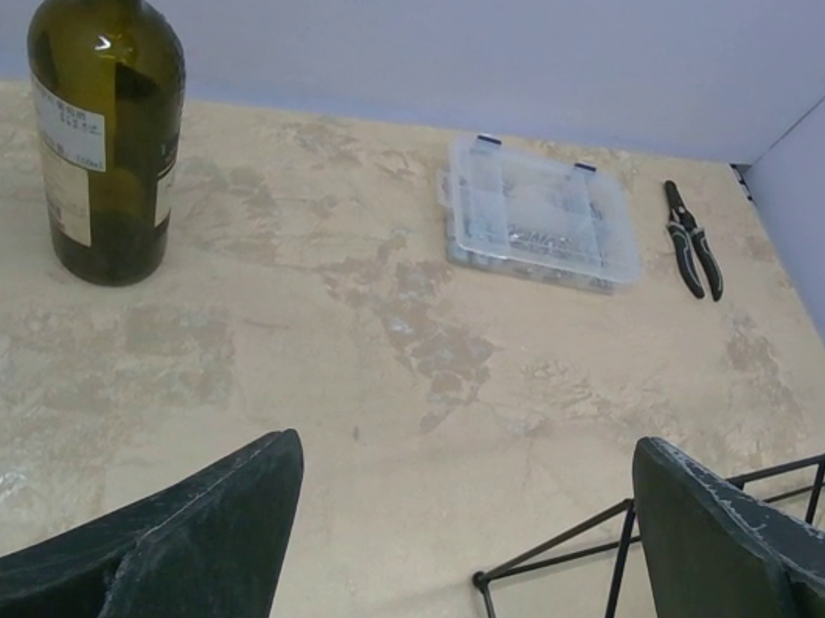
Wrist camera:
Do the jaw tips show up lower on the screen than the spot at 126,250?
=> Yes.
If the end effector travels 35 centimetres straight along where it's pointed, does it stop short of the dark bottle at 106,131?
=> No.
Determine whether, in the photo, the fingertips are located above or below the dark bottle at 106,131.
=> Below.
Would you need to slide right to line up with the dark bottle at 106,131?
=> No.
